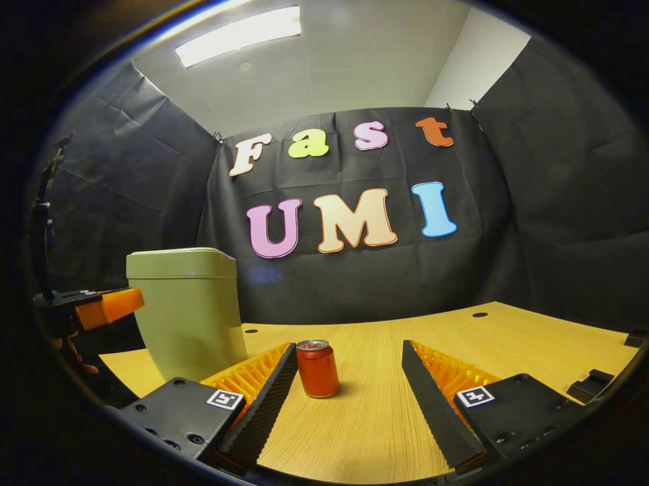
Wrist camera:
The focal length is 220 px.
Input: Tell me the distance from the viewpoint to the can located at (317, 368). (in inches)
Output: Close to 11.3 inches.
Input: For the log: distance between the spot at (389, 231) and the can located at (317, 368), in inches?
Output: Just about 29.3 inches.
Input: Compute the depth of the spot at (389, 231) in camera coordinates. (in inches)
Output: 36.1 inches, roughly.
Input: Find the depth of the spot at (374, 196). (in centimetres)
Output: 97.0 centimetres or so.
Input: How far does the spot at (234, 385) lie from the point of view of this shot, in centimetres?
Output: 8.6 centimetres, roughly.
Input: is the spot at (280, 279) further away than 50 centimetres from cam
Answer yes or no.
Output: Yes.
